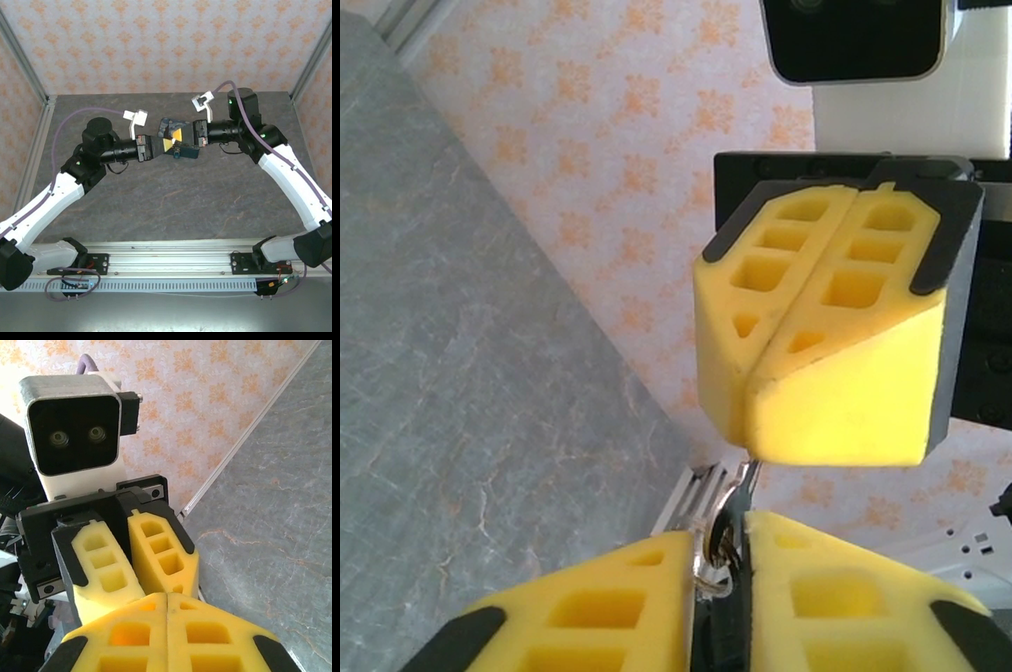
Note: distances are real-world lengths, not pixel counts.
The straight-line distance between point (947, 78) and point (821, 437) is ten centimetres.
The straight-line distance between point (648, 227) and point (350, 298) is thirty-seven centimetres.
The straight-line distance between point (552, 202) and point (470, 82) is nineteen centimetres.
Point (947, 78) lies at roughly thirteen centimetres from the camera.
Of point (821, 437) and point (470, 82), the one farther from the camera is point (470, 82).
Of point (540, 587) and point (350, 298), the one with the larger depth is point (350, 298).
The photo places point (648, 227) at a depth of seventy-three centimetres.
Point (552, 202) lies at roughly seventy-seven centimetres from the camera.
